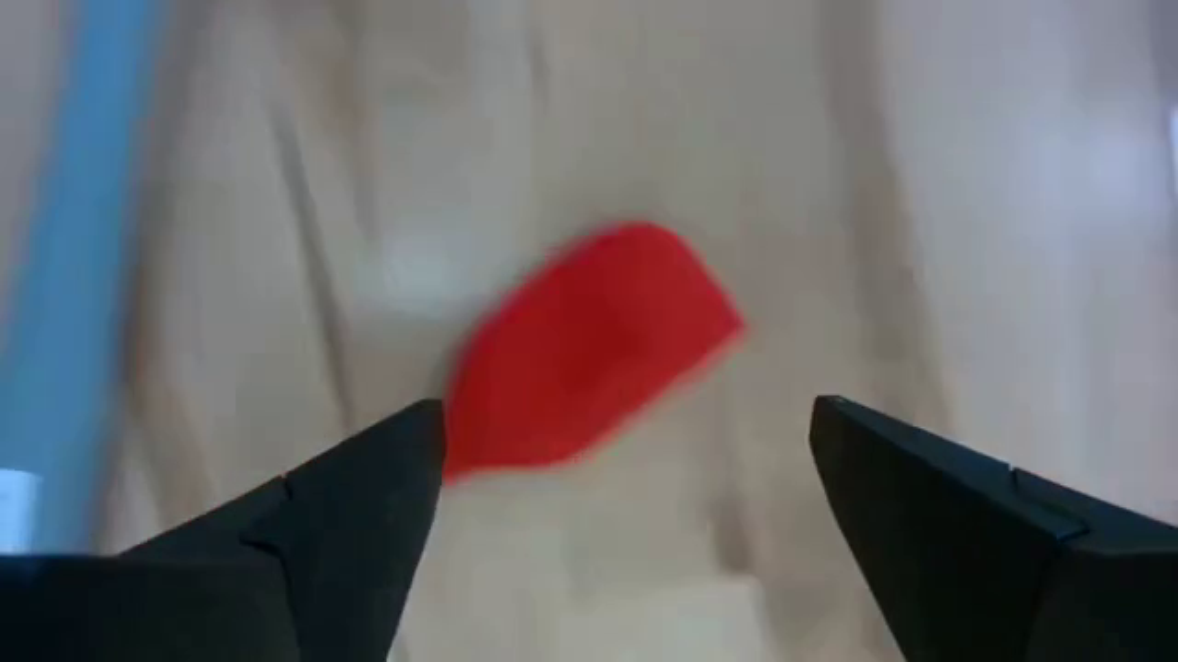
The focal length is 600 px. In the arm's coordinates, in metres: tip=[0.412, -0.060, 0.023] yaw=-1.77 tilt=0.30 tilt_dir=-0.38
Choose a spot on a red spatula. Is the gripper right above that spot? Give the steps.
Red spatula: pixel (615, 320)
Going straight down, the gripper lands at: (626, 401)
Offset right in the picture ≈ -0.003 m
Offset up in the picture ≈ 0.019 m
Picture right, in the arm's axes = (cos(yaw), sin(yaw)) = (cos(-1.77), sin(-1.77)) = (-0.198, -0.980)
Picture up, in the arm's axes = (-sin(yaw), cos(yaw)) = (0.980, -0.198)
Move = offset right × picture right + offset up × picture up = -0.003 × (-0.198, -0.980) + 0.019 × (0.980, -0.198) = (0.019, -0.001) m
Target = tip + move = (0.412, -0.060) + (0.019, -0.001) = (0.431, -0.061) m
Distance to move = √(0.019² + (-0.001)²) = 0.019 m
Lined up (within 0.02 m)? 0.019 < 0.02, so yes
